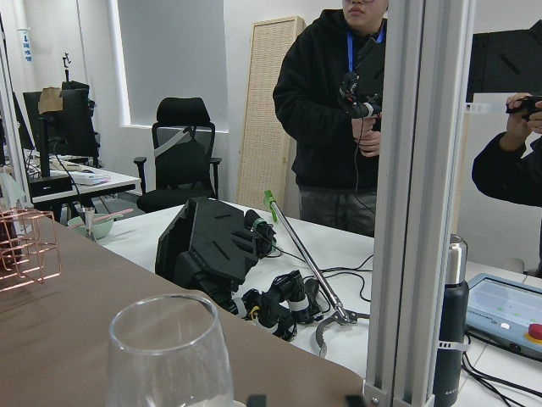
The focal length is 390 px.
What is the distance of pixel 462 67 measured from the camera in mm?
311

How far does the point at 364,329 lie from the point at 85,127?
66.50 inches

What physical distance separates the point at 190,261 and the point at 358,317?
340mm

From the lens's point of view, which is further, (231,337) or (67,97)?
(67,97)

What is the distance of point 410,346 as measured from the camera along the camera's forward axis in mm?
379

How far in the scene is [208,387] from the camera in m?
0.220

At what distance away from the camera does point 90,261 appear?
811mm

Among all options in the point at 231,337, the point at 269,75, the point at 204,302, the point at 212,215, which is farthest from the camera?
the point at 269,75

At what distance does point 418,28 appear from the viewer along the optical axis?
31.1 centimetres

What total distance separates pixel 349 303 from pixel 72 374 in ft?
1.776

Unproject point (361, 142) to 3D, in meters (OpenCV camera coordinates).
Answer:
(0.270, -0.182, 1.187)

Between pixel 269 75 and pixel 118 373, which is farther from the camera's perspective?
pixel 269 75

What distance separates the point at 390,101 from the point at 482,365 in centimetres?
52.0

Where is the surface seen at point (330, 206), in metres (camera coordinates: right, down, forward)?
(0.219, 0.016, 1.462)

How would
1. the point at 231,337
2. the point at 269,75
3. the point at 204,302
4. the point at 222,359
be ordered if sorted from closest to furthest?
the point at 222,359 < the point at 204,302 < the point at 231,337 < the point at 269,75

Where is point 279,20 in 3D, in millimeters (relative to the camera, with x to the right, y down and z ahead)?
(47, -1208, 2608)

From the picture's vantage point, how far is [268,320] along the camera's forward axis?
0.661 m

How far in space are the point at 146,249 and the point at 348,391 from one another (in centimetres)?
83.0

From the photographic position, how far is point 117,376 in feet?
0.710

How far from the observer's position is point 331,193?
144.3 centimetres

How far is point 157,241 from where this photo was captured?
47.10 inches

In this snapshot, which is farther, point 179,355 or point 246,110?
point 246,110

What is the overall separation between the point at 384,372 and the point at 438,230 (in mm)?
167
